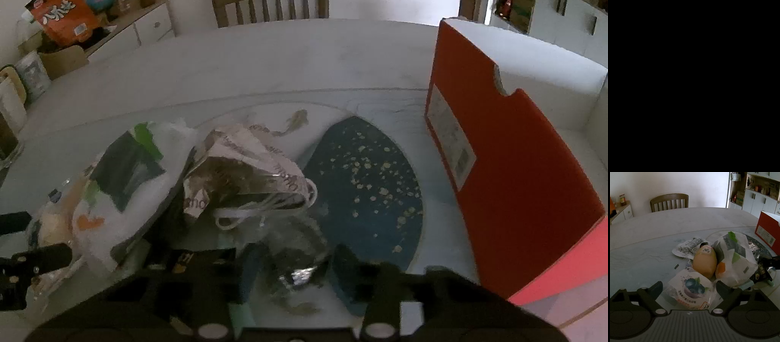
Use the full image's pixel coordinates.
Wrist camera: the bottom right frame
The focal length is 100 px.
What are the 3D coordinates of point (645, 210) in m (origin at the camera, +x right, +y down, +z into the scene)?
(-0.592, -0.572, 0.970)

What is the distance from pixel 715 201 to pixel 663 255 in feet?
4.266

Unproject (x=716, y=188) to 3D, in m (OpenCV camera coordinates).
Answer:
(0.311, -0.932, 1.068)

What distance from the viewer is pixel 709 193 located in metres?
1.101

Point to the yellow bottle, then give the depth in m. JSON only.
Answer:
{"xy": [705, 262], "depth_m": 0.178}

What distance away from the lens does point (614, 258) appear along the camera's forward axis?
0.225 metres

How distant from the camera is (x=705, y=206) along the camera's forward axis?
122.3 centimetres

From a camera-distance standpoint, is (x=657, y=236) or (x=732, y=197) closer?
(x=657, y=236)

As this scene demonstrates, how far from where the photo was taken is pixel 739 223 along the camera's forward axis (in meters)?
0.430

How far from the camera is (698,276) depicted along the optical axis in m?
0.147

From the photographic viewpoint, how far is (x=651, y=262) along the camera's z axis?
225mm

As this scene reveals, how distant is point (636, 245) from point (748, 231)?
0.448 m

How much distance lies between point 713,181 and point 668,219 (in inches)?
41.85

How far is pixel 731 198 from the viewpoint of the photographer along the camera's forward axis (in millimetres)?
2552

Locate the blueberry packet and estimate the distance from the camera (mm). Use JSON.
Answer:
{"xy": [694, 289], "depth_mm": 137}

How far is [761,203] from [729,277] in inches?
96.59

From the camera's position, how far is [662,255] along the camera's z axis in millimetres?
245

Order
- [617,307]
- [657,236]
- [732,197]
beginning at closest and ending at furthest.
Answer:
[617,307]
[657,236]
[732,197]

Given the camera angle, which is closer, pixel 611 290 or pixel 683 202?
pixel 611 290

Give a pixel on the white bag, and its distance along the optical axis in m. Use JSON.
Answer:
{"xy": [735, 261], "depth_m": 0.158}

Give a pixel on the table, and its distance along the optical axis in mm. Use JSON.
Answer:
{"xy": [638, 245], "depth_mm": 274}
